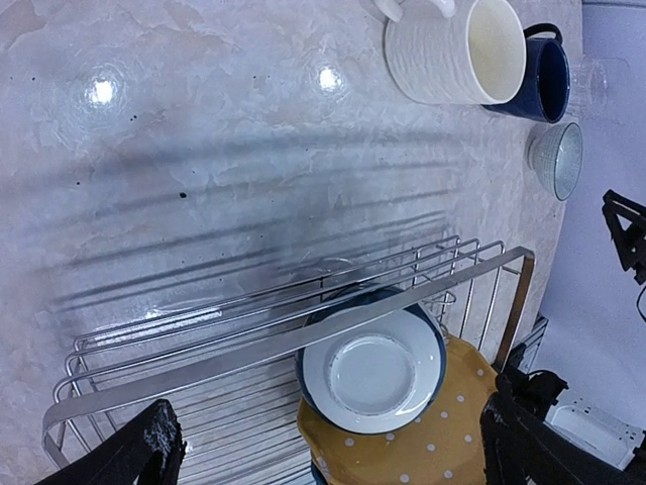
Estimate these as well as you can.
Operator: Is rightward gripper motion going to take it away from the yellow plate at (438,449)? (Y/N)
Robot: N.
Operator: quick one: in the image, would the rack at (216,358) go down or up to get to the bowl at (555,157)?
Robot: Up.
Operator: which way does the yellow plate at (438,449) need to move to get to the navy mug? left or right?
Robot: Right.
Operator: which way does the rack at (216,358) need to move to get to the navy mug? left or right?
Robot: Right.
Operator: Hey, are your fingertips off to the right of the bowl at (555,157)? (Y/N)
Robot: N.
